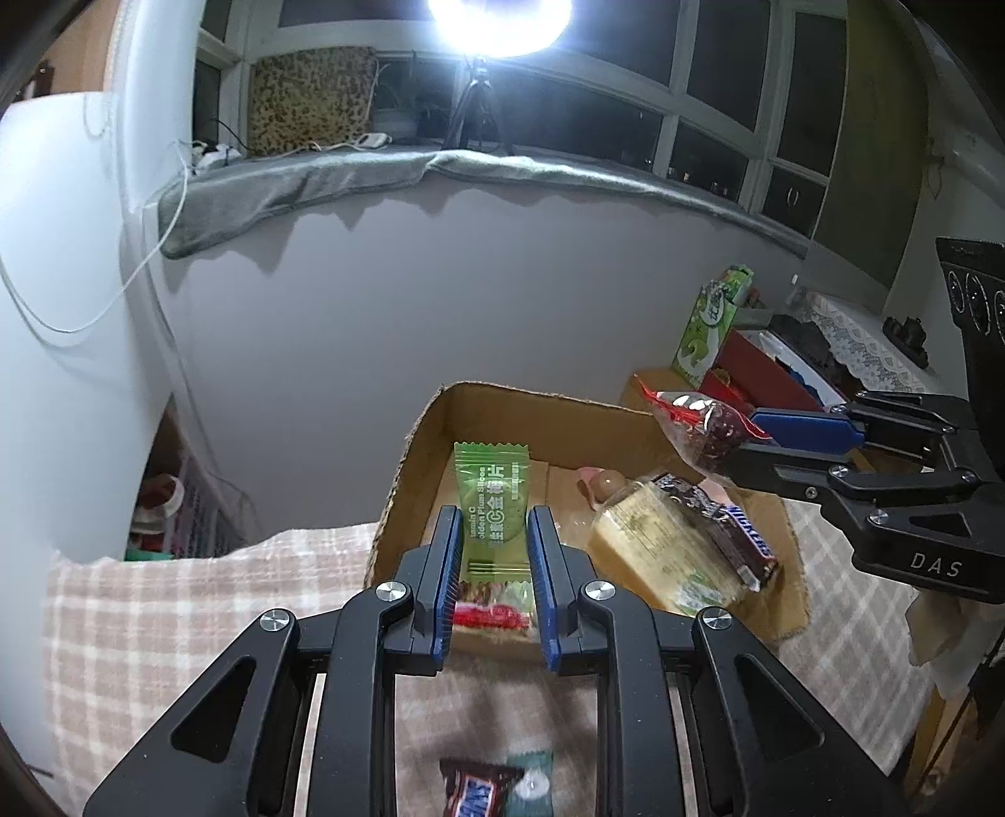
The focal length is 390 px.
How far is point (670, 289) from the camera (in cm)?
75.7
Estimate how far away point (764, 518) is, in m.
0.234
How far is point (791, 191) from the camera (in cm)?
139.7
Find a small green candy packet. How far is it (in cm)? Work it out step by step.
Pixel: (494, 475)
Edge pixels: (492, 444), (492, 582)
Size in pixels = 582 - 444 = 138 px
Real size ≈ 4.7 cm
Depth = focal length * real size / size in pixels = 390 * 4.7 / 138 = 13.3 cm
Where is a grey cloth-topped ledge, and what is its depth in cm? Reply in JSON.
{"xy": [228, 200], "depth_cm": 36.6}
